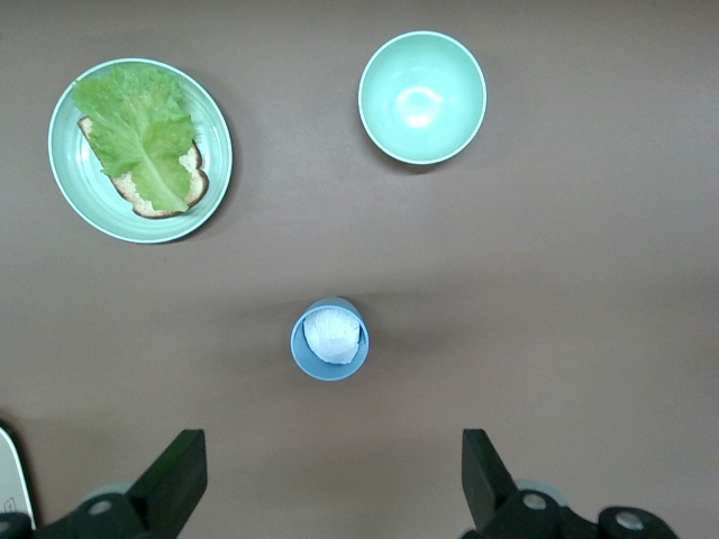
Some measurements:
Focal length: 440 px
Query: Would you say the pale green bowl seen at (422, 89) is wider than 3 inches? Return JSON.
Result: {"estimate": true}
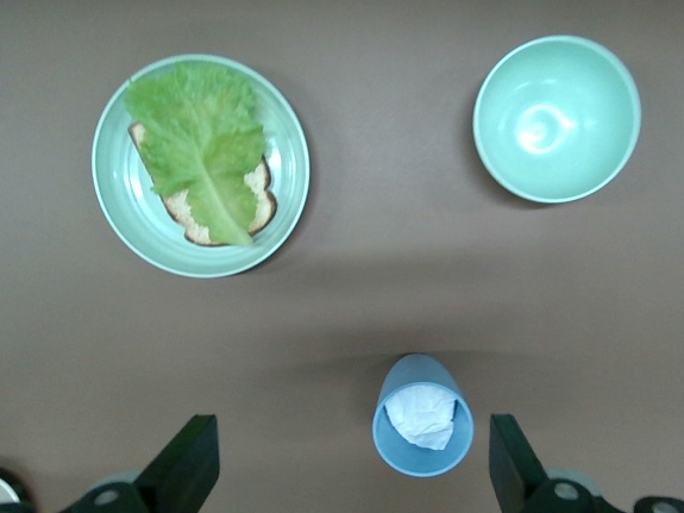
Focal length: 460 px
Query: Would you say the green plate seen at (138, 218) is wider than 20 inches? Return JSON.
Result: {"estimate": false}
